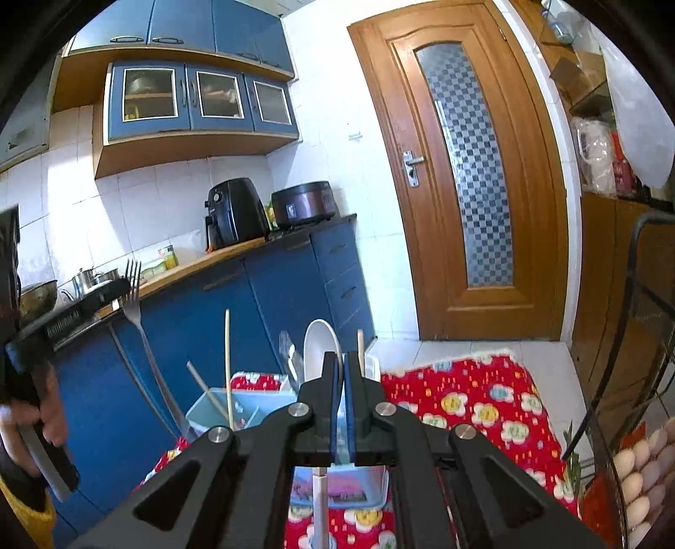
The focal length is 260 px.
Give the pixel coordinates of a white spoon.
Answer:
[321,351]

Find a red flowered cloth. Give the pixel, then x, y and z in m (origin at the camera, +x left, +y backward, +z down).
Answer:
[477, 406], at (-0.194, -0.300, 0.157)

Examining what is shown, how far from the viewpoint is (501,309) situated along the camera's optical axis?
116.0cm

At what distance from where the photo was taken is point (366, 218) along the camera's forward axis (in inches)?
53.85

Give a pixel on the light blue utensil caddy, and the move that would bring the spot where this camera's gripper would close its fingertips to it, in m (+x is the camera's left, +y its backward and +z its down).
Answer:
(220, 408), offset (0.141, -0.132, 0.099)

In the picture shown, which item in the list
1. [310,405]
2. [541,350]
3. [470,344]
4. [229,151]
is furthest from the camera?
[470,344]

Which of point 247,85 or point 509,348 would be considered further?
point 509,348

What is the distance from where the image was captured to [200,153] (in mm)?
1017

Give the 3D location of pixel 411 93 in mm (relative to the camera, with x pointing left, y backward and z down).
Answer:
(-356, -941, -967)

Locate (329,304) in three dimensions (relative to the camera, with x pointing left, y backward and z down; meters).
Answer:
(0.043, -1.209, 0.053)

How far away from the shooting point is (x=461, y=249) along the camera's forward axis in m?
1.162

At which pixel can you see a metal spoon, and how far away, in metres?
(291, 359), 0.232 metres

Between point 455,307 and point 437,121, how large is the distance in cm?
95.3

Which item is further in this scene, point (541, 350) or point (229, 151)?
point (229, 151)

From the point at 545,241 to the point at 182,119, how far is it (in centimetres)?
167.4

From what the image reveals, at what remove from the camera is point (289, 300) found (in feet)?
3.212

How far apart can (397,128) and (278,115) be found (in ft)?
2.158

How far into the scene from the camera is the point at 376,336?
1646 millimetres

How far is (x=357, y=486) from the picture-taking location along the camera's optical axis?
0.189 meters

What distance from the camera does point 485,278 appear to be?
1.158 metres

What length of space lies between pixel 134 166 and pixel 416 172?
1319mm
